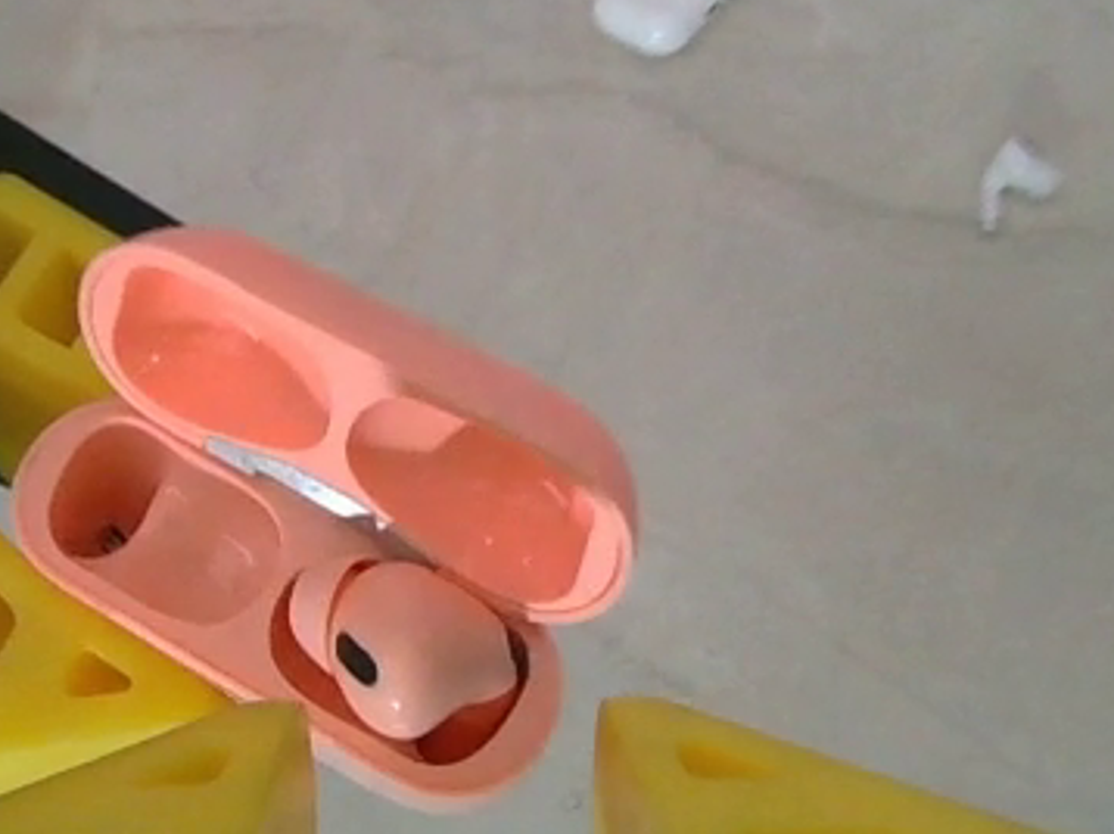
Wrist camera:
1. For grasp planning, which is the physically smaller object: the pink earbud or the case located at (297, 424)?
The pink earbud.
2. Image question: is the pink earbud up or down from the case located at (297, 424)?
Down.
